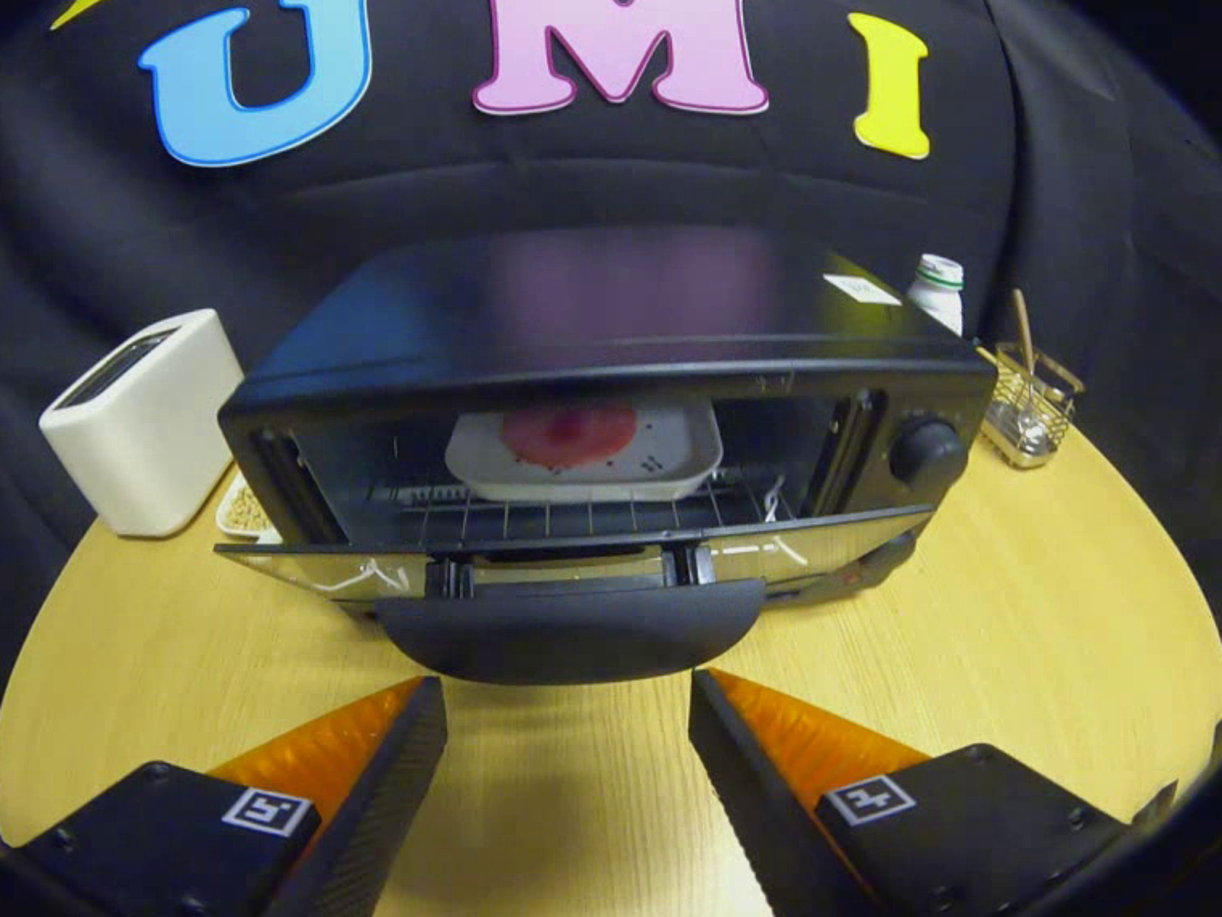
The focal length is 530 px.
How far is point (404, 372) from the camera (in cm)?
17.4
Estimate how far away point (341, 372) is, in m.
0.179
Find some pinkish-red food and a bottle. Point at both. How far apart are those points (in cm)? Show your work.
Pinkish-red food: at (558, 438), depth: about 29.0 cm
Bottle: at (936, 285), depth: about 31.1 cm
Gap in the image plane: about 32.3 cm
Depth gap = 31.1 - 29.0 = 2.1 cm
Total distance = sqrt(gap in the image plane^2 + depth gap^2) = sqrt(32.3^2 + 2.1^2) = 32.4 cm
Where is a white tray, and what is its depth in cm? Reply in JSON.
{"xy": [658, 470], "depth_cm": 26.7}
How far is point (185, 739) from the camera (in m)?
0.207
